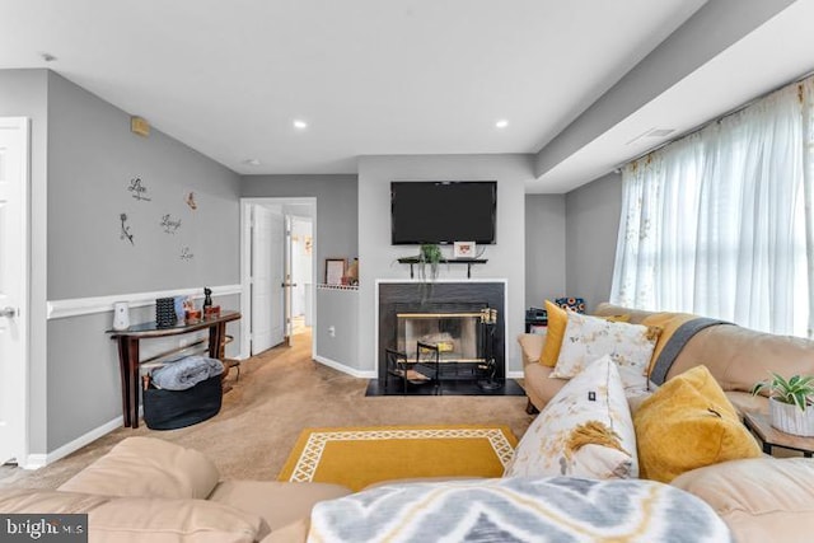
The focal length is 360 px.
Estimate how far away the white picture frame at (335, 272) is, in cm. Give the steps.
Opposite edges: (335, 258), (335, 285)
Physical span ≈ 35.3 cm
Span in pixels = 285 - 258 = 27 px
Depth = focal length × physical span / span in pixels = 360 × 35.3 / 27 = 470.7 cm
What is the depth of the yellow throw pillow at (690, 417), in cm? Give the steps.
Opposite edges: (639, 472), (756, 439)
Physical span ≈ 29.3 cm
Span in pixels = √((756 - 639)² + (472 - 439)²) = 122 px
Depth = focal length × physical span / span in pixels = 360 × 29.3 / 122 = 86.5 cm
